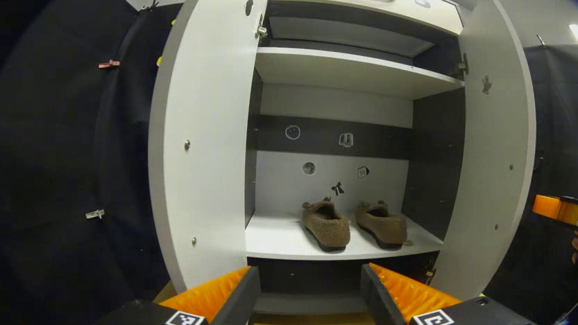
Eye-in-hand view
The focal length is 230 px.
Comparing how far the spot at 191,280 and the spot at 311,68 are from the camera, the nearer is the spot at 191,280.
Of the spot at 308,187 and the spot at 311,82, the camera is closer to the spot at 311,82.
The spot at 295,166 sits 27.4in from the camera.
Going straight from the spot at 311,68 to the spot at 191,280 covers 20.2in.
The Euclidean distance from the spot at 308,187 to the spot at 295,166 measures 3.4in.
